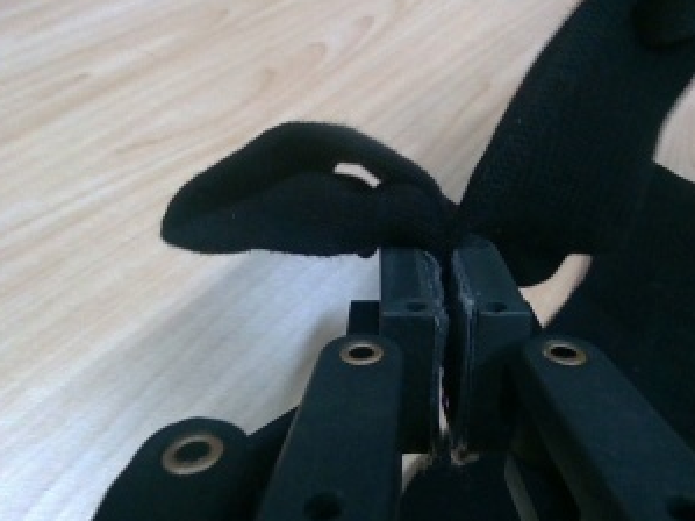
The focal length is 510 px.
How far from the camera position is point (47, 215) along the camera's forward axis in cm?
21.9

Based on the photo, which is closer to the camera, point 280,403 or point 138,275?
point 280,403

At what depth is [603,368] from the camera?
0.225ft

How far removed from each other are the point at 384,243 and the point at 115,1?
0.29m

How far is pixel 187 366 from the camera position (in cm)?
18.6

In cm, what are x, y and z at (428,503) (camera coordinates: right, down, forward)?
(2.6, 7.8, 15.9)

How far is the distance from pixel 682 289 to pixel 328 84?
211 mm

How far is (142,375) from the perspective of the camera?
18.3 cm

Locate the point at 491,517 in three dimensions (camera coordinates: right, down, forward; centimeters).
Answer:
(4.6, 8.2, 15.7)

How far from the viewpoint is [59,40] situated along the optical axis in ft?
0.95

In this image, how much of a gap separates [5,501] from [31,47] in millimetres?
234

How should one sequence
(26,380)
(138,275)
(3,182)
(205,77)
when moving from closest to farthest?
(26,380)
(138,275)
(3,182)
(205,77)

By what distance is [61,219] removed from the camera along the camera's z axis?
0.22m

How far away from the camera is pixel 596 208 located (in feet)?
0.36

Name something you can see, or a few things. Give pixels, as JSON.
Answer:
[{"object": "sock", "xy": [301, 208]}]

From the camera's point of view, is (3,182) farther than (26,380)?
Yes

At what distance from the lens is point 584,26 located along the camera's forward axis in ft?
0.31

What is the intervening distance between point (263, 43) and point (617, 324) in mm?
250
